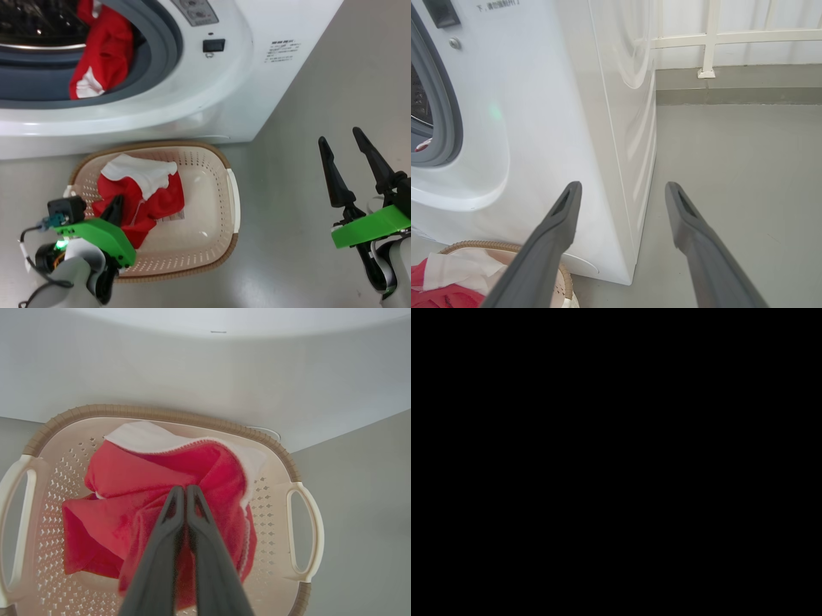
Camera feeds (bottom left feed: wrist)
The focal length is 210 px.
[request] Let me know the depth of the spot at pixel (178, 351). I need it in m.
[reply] 0.165
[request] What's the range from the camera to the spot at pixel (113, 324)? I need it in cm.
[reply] 13.9
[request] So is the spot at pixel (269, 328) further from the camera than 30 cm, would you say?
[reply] no
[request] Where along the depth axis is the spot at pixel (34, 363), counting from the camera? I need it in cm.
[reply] 16.8
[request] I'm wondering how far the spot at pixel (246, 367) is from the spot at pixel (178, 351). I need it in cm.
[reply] 6.0
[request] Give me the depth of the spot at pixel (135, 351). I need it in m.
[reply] 0.162
